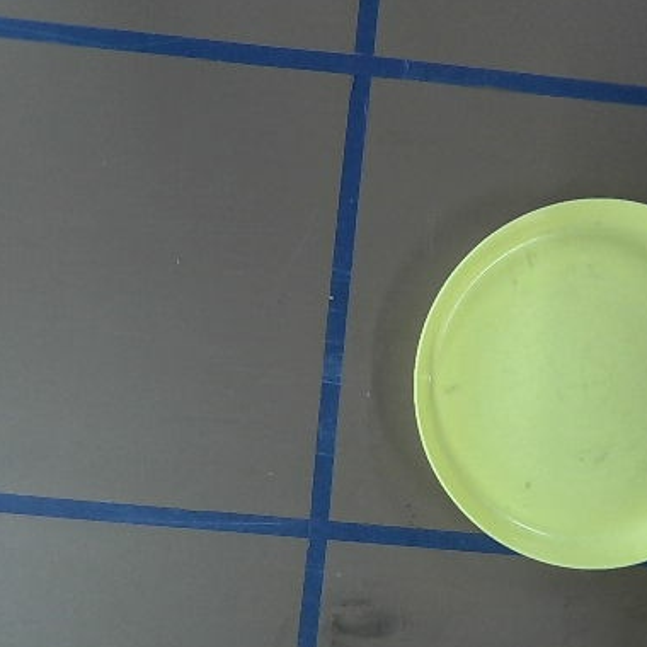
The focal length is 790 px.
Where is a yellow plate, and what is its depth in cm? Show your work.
Pixel: (596, 373)
Edge pixels: (595, 200), (595, 567)
Apparent size = 567 - 200 = 367 px
Real size ≈ 18.4 cm
Depth = focal length × real size / apparent size = 790 × 18.4 / 367 = 39.6 cm
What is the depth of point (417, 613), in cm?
41.1
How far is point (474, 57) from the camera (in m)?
0.397
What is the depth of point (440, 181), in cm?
40.0
